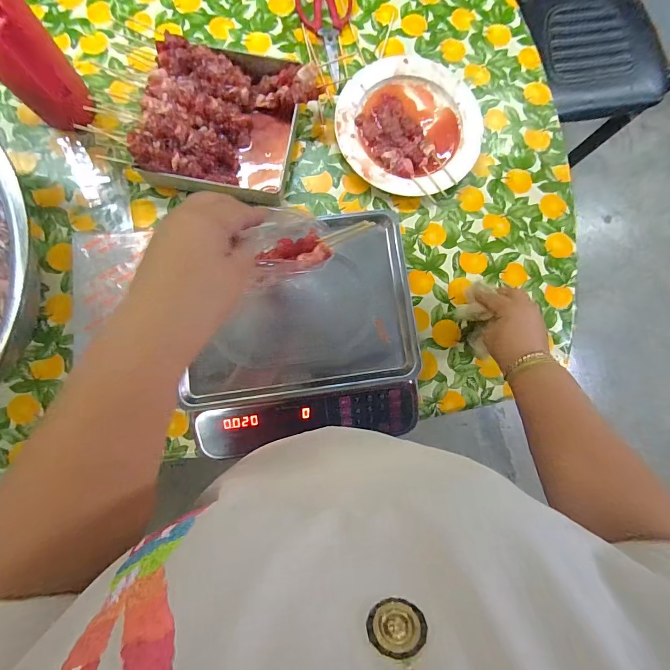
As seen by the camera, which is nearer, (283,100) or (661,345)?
(283,100)

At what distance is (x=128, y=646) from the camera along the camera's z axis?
0.521ft

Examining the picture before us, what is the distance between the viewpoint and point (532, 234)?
0.649 m

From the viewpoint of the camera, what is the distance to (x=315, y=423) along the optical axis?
0.539 metres

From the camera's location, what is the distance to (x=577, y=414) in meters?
0.424

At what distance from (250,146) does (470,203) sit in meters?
0.394

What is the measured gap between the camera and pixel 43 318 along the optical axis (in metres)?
0.591

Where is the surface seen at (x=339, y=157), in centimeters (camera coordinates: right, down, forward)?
(0.7, -30.5, 64.4)

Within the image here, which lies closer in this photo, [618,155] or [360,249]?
[360,249]

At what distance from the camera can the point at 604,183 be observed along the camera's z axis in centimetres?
145.2

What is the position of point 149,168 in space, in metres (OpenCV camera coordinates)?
(-0.284, -0.256, 0.576)

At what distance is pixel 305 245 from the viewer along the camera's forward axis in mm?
383

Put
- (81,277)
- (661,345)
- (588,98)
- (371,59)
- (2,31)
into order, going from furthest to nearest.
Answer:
(661,345) → (588,98) → (371,59) → (81,277) → (2,31)

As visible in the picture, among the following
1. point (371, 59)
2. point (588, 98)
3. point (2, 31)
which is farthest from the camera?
point (588, 98)

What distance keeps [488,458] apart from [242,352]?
1043 mm

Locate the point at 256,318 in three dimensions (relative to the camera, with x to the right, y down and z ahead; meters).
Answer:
(-0.108, -0.023, 0.517)

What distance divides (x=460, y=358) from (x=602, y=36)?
1077 mm

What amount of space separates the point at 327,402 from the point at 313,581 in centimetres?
36.2

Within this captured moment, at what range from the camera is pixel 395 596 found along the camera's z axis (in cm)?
17.3

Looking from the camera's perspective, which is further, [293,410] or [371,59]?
[371,59]

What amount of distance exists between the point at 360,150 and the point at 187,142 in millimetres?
277

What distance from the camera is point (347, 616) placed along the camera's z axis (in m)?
0.164

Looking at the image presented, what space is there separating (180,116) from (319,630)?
2.174 feet
